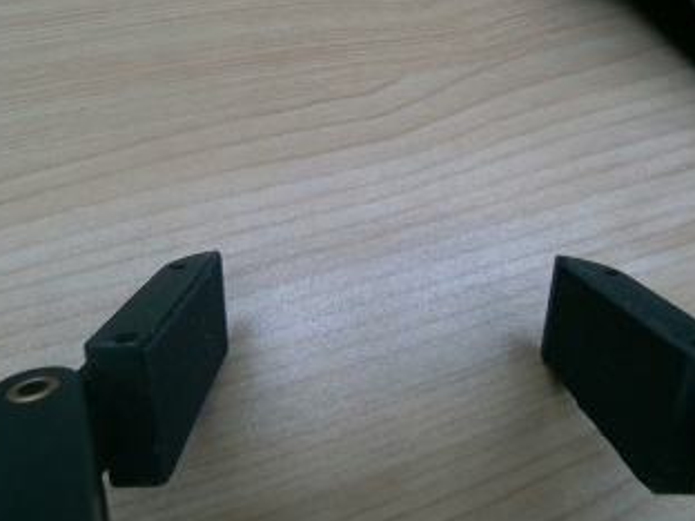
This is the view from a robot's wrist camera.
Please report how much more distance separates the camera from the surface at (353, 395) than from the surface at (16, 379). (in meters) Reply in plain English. From the viewpoint, the surface at (353, 395) is farther than the surface at (16, 379) by approximately 0.042 m.
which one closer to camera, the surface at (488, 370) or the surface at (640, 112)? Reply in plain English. Comparing how far the surface at (488, 370) and the surface at (640, 112) are from the camera, the nearer is the surface at (488, 370).
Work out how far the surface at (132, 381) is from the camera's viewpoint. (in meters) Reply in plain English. Looking through the camera, the surface at (132, 381) is about 0.064 m away.
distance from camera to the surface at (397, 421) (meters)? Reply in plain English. The range from the camera to the surface at (397, 421) is 0.103 m.
